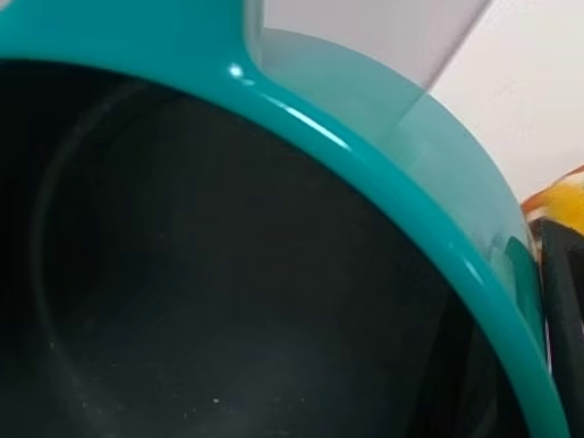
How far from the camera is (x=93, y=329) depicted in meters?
0.124

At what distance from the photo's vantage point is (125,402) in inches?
4.93

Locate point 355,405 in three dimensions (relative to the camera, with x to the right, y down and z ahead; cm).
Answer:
(1.0, 3.1, 11.9)

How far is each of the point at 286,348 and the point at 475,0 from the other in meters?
0.454

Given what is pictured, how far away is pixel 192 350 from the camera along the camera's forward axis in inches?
4.92

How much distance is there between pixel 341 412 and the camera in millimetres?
120

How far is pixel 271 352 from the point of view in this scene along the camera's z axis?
0.403 feet

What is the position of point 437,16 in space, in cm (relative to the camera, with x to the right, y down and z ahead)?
(10.1, -14.0, 50.4)

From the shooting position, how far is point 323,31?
454mm

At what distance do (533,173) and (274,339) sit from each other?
37.7 centimetres

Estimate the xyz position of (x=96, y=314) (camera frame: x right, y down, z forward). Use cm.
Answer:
(-2.9, 1.5, 12.3)

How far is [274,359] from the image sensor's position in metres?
0.123

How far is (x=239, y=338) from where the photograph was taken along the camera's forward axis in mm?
124

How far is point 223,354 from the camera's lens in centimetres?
12.5
